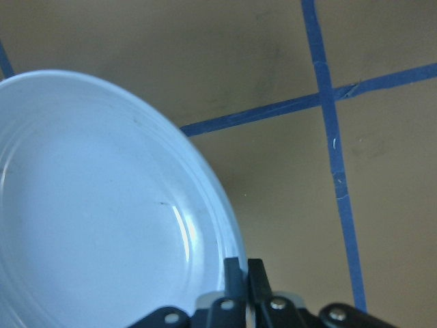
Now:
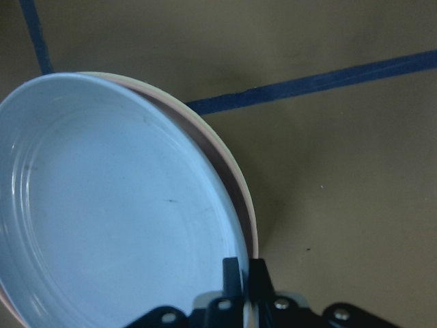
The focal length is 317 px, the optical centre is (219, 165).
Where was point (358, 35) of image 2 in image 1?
[258, 85]
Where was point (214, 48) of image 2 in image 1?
[154, 96]
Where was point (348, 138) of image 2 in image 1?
[260, 159]
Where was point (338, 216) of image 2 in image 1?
[259, 216]
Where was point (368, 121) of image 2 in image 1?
[272, 146]
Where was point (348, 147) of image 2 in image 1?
[260, 165]
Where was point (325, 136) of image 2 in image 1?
[243, 158]
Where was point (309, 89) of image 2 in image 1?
[228, 125]
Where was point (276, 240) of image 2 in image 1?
hidden
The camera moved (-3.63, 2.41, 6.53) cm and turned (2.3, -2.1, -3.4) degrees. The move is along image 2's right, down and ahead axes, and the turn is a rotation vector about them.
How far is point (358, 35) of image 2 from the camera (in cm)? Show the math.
Same point in image 1: (258, 85)
Lens distortion: small
Corrected for the turn = (258, 85) rotated by (-2.3, 2.1, 3.4) degrees = (274, 101)
Parallax in x = 274 - 358 = -84 px
Pixels from centre = 274 - 219 = 55 px
Depth = (focal length × move right - pixels from centre × move ahead) / parallax = (317 × (-3.63) - 55 × 6.53) / (-84) = (-1150.71 - 359.15) / (-84) = -1509.86 / (-84) = 18.0 cm
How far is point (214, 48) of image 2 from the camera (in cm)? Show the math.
Same point in image 1: (154, 96)
Lens distortion: small
Corrected for the turn = (154, 96) rotated by (-2.3, 2.1, 3.4) degrees = (170, 106)
Parallax in y = 106 - 48 = 58 px
Pixels from centre = 106 - 165 = -59 px
Depth = (focal length × move down - pixels from centre × move ahead) / parallax = (317 × 2.41 - (-59) × 6.53) / 58 = (763.97 - (-385.27)) / 58 = 1149.24 / 58 = 19.8 cm
